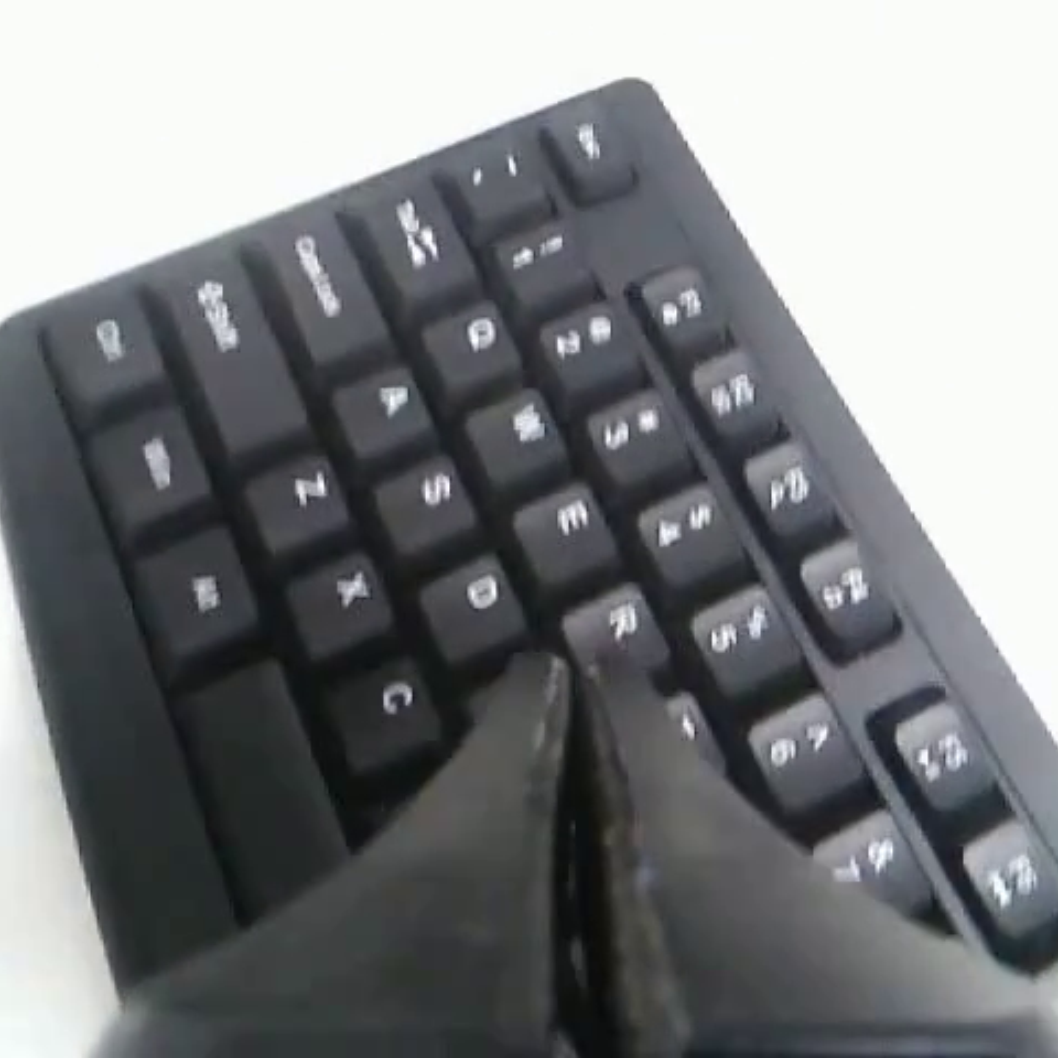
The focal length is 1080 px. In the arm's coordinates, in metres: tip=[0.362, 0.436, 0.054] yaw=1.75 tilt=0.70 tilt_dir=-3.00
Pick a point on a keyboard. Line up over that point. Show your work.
Keyboard: pixel (492, 402)
Where the gripper would land: (542, 818)
Gap right in the image ≈ -0.011 m
Gap up in the image ≈ 0.069 m
Image right, in the arm's axes = (cos(yaw), sin(yaw)) = (cos(1.75), sin(1.75)) = (-0.178, 0.984)
Image up, in the arm's axes = (-sin(yaw), cos(yaw)) = (-0.984, -0.178)
Move = gap right × image right + gap up × image up = -0.011 × (-0.178, 0.984) + 0.069 × (-0.984, -0.178) = (-0.066, -0.023) m
New position = tip + move = (0.362, 0.436) + (-0.066, -0.023) = (0.296, 0.413) m
Length of the move = √((-0.066)² + (-0.023)²) = 0.070 m
Lined up before moving (within 0.02 m)? 0.070 ≥ 0.02, so no
